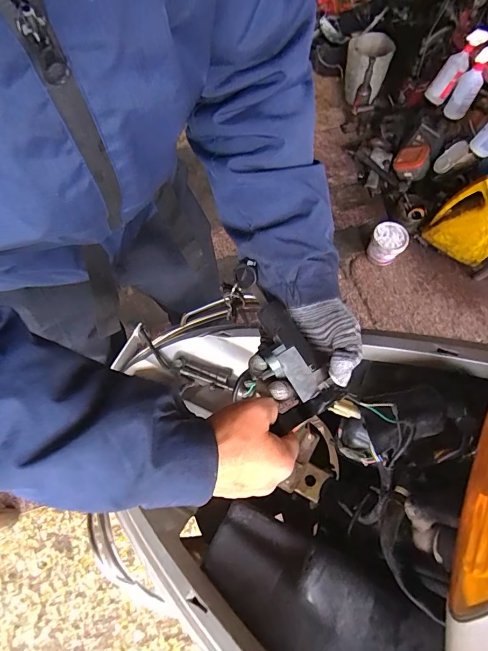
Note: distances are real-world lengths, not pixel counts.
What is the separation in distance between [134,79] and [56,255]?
322 mm

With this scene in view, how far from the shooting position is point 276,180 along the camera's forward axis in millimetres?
346

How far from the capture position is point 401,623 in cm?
34.2

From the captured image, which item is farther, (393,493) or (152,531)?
(152,531)

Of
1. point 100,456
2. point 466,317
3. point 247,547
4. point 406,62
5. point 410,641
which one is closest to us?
point 100,456

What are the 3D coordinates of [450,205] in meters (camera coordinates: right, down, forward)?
(0.681, -0.395, 1.253)

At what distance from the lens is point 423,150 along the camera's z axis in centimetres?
144.4

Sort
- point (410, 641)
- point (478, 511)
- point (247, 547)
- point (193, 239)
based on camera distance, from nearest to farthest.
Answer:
point (478, 511) < point (410, 641) < point (247, 547) < point (193, 239)

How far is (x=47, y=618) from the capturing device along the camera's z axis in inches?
38.93

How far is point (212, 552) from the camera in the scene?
1.462 ft

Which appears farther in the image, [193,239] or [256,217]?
[193,239]

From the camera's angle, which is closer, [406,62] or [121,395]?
[121,395]

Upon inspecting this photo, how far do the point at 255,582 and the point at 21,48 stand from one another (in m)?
0.481

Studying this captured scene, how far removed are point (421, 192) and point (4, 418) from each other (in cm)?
165.9

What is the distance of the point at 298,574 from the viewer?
39.8cm

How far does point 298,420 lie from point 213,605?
0.756ft

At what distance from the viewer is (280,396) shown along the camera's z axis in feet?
1.163

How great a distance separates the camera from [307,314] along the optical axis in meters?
0.380

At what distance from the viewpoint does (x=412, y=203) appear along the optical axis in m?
1.410

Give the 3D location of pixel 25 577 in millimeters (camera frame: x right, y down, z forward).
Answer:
(-605, 695, 1026)

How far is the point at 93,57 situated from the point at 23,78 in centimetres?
3.2

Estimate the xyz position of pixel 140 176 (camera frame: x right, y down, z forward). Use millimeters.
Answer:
(-67, -97, 245)

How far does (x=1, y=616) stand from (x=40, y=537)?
19.8 cm
